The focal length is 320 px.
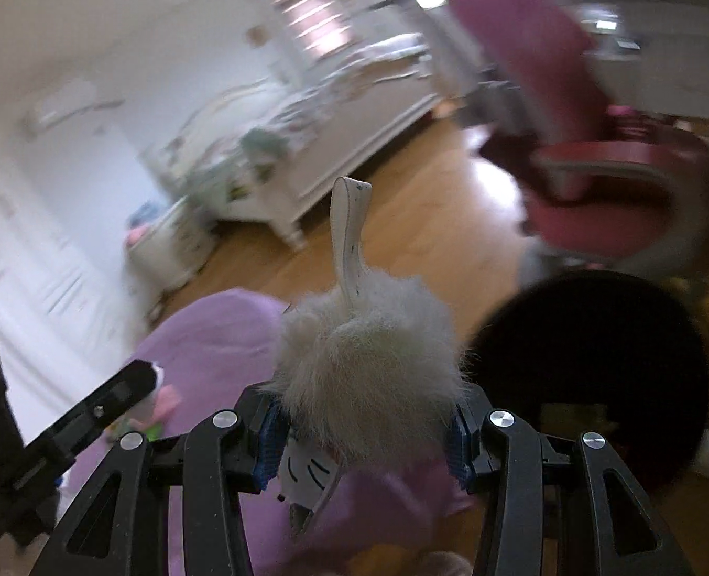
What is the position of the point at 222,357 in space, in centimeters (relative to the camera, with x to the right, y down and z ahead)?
(-15.8, 8.4, 36.2)

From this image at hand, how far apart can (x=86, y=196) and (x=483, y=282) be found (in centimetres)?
317.2

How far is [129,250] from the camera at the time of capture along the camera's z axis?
2436 mm

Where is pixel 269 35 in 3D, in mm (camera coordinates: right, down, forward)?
(-1131, -3296, 3200)

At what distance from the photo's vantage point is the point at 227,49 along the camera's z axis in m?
2.984

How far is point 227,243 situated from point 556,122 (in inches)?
113.54

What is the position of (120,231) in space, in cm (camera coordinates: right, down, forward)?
(-218.8, -51.3, 242.5)

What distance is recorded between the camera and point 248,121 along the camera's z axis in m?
3.349

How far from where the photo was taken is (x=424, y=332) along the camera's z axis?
10.0 cm

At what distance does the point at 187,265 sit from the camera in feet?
8.590

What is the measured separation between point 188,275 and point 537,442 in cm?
299.9

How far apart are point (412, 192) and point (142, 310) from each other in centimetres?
243.6

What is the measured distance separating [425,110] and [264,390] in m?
2.706

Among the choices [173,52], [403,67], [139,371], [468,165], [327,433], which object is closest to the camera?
[327,433]

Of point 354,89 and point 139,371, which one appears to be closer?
point 139,371

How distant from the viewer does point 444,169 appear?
171.7 centimetres

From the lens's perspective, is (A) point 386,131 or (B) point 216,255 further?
(B) point 216,255

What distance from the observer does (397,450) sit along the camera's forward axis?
9.2 cm

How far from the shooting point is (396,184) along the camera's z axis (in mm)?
1864

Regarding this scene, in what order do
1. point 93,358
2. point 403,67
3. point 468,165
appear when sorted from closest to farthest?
1. point 93,358
2. point 468,165
3. point 403,67

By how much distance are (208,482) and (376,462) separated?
0.177 feet

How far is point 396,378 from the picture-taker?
0.309ft
